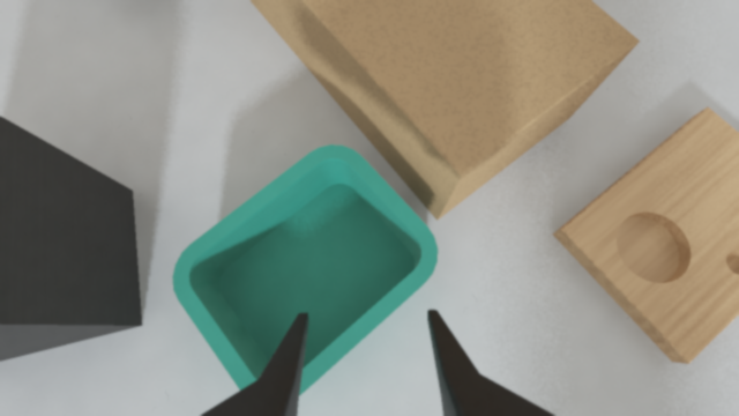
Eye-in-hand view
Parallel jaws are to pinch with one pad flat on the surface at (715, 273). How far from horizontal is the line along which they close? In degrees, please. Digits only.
90
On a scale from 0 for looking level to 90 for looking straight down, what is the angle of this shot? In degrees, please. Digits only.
73
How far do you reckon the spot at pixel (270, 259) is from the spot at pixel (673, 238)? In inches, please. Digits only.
8
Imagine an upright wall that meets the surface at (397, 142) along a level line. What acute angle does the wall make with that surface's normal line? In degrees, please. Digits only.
90
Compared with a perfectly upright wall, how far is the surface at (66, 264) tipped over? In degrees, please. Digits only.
0
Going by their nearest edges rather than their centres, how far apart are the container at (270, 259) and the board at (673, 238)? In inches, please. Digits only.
3
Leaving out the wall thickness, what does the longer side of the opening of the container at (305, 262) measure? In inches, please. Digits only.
3
